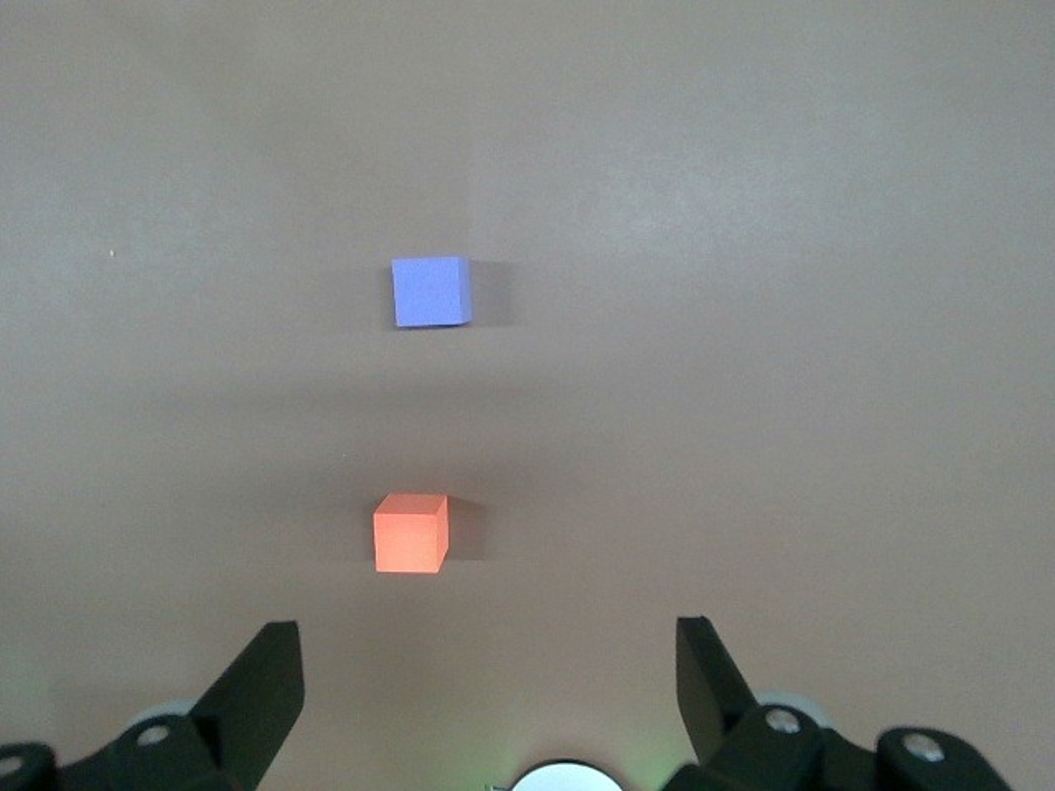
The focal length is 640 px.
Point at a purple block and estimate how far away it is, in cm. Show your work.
Position in the image: (431, 292)
Edges: (392, 294), (471, 290)
Size in pixels = sqrt((471 - 392)^2 + (294 - 290)^2) = 79 px
Actual size ≈ 7.2 cm
Depth = focal length * actual size / size in pixels = 640 * 7.2 / 79 = 58.3 cm
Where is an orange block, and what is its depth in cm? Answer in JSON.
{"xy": [412, 533], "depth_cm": 62.3}
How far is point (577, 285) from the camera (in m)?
0.618
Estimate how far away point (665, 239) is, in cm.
60.4
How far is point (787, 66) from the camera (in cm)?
56.8
